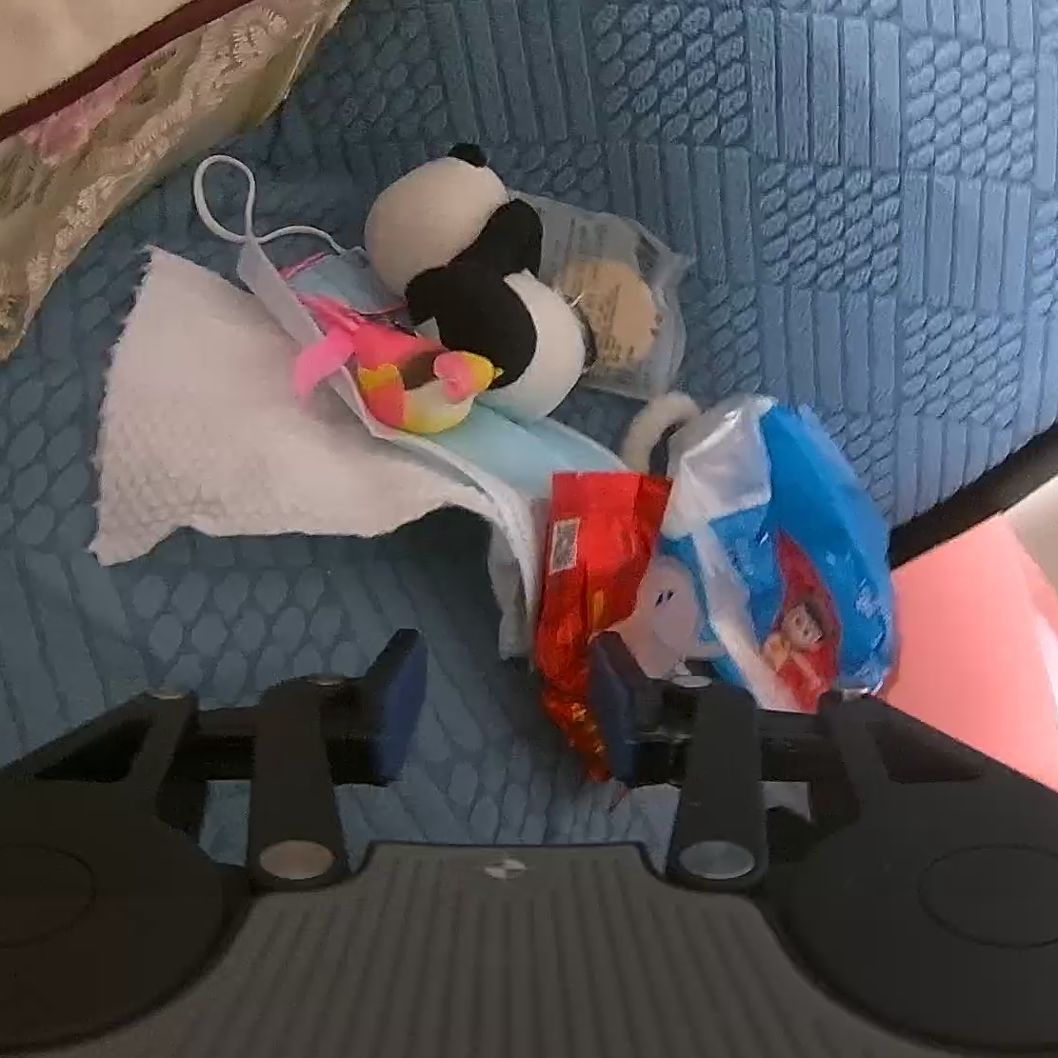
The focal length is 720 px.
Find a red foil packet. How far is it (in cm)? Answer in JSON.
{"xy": [586, 570], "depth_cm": 20.4}
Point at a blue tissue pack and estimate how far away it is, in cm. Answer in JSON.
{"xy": [795, 532], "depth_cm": 25.7}
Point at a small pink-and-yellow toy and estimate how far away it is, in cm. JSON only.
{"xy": [414, 379], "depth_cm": 19.7}
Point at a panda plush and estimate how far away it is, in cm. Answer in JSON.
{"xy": [481, 293], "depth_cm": 20.3}
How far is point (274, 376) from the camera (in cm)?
19.1
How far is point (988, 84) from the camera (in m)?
0.19
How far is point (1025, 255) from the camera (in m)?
0.23
